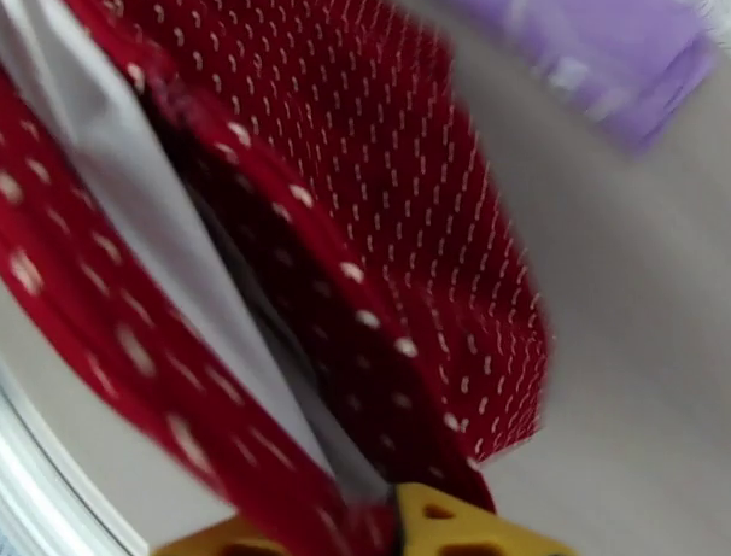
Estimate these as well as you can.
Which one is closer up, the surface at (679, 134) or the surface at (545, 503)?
The surface at (545, 503)

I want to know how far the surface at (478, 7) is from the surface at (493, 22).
About 0.017 m

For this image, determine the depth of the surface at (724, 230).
About 0.340 m

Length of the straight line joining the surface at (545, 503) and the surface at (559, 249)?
About 0.178 m

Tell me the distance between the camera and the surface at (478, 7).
About 0.346 m

